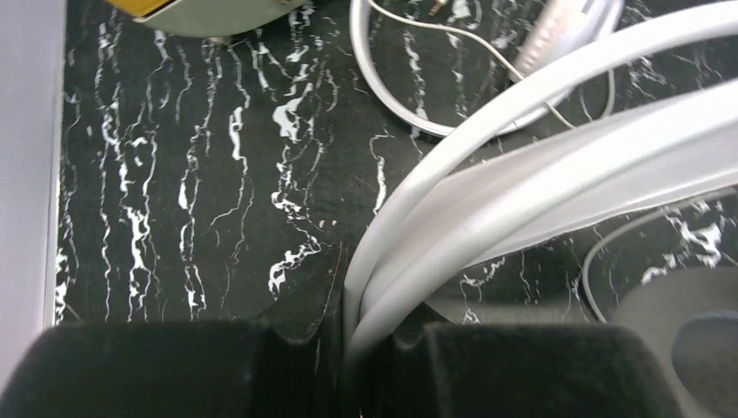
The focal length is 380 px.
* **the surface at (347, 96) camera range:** 35.2 cm.
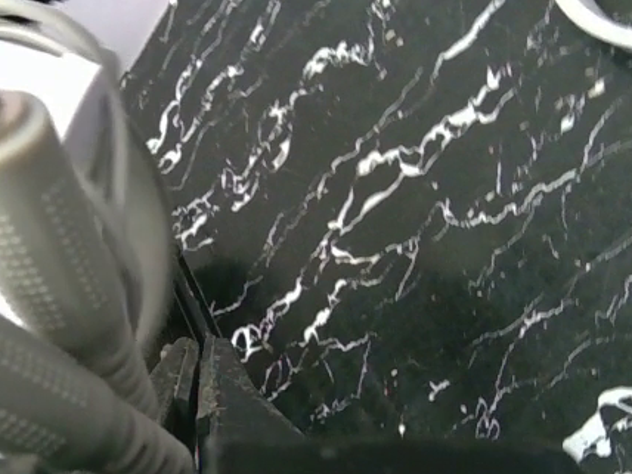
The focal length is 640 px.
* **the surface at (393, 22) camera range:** 46.7 cm.
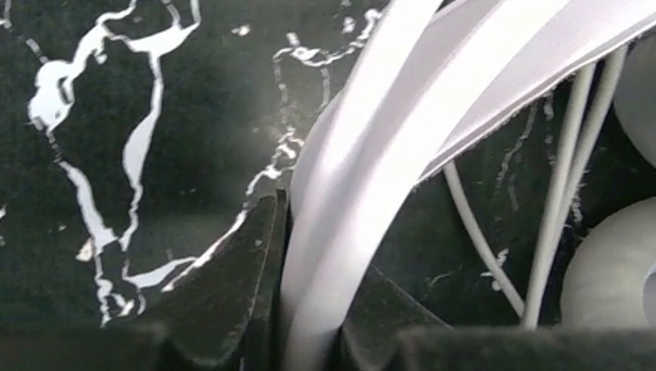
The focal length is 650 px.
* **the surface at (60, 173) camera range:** 18.8 cm.
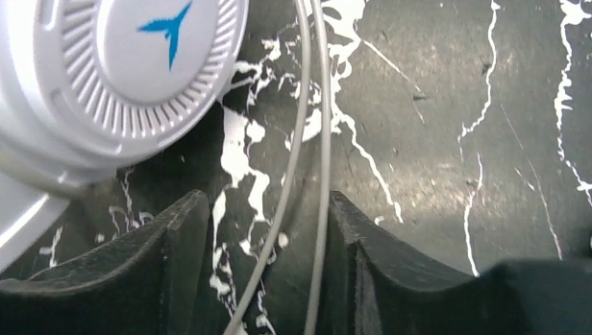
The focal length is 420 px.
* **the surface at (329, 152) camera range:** 16.0 cm.
